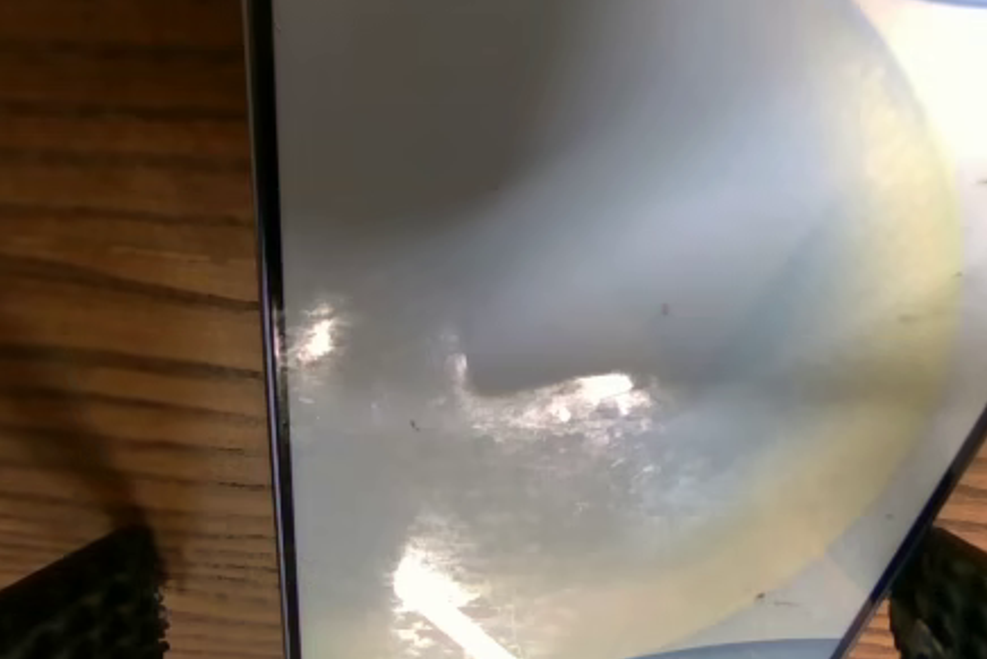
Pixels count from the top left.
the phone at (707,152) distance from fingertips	5.9 cm
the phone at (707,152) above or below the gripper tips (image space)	above
